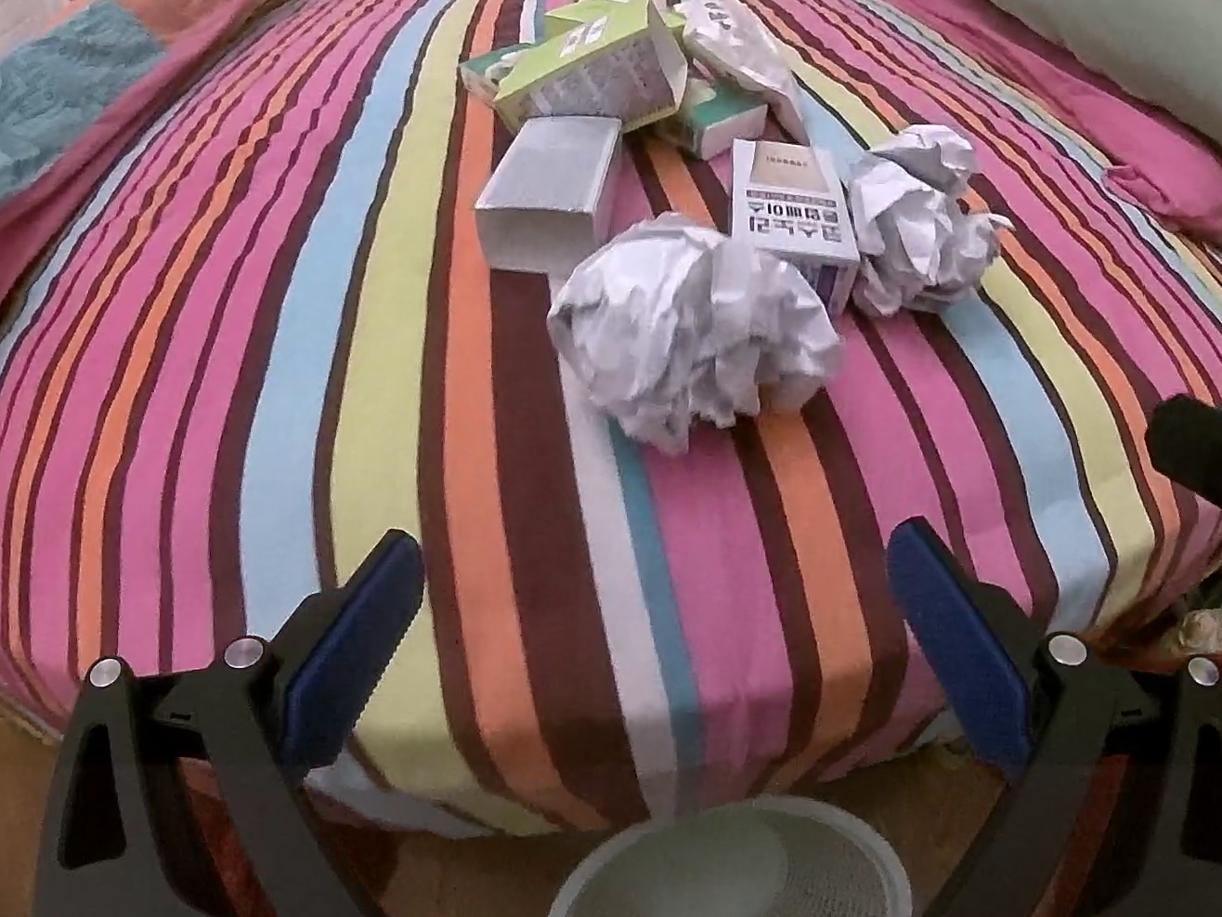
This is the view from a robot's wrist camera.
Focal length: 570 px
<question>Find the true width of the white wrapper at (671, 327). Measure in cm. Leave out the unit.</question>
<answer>6.7</answer>
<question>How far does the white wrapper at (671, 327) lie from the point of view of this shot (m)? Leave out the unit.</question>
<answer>0.135</answer>
